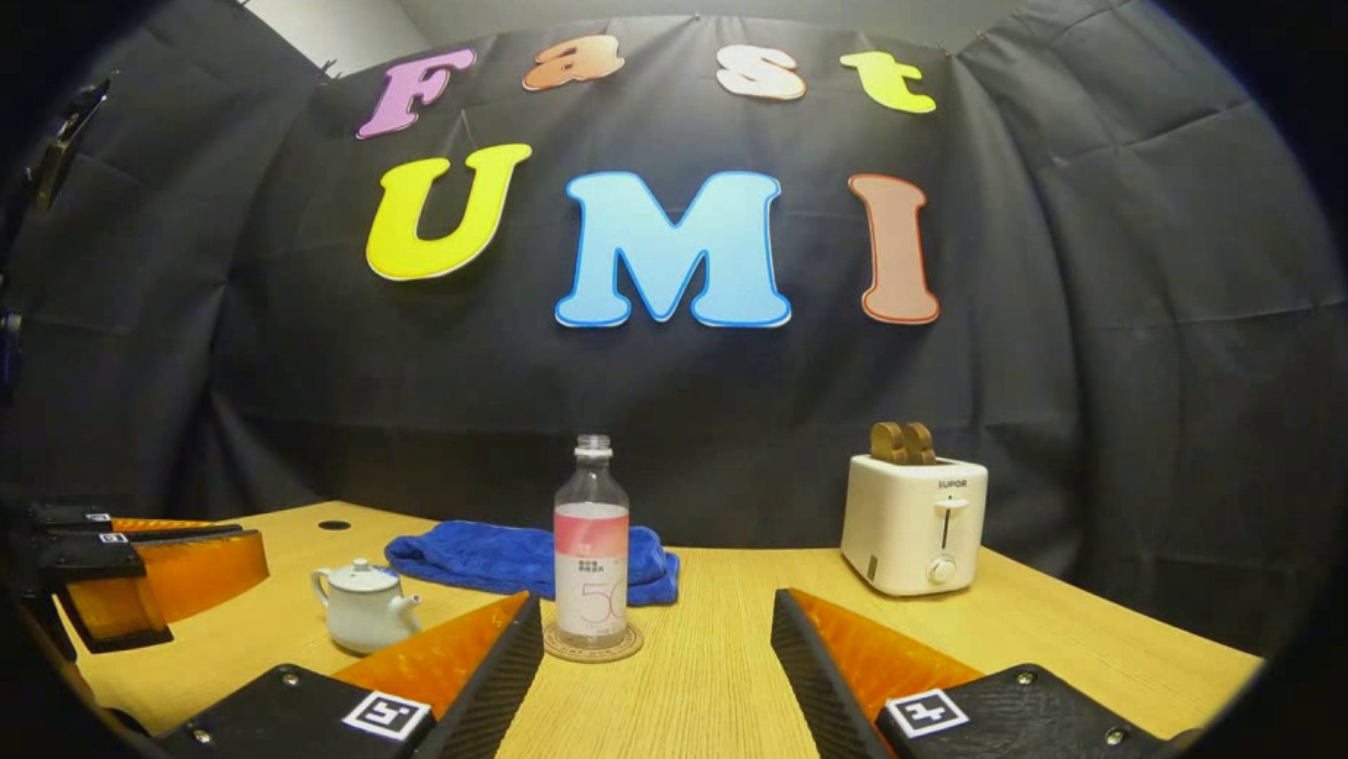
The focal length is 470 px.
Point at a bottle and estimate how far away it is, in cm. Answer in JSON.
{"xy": [591, 500], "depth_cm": 33.4}
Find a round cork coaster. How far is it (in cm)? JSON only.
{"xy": [630, 642], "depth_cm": 33.5}
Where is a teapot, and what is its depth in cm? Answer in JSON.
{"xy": [370, 613], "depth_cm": 25.7}
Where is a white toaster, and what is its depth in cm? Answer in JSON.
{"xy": [917, 503], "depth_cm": 39.9}
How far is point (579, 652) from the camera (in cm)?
31.1
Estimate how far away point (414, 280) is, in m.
0.733
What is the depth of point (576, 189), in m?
0.727
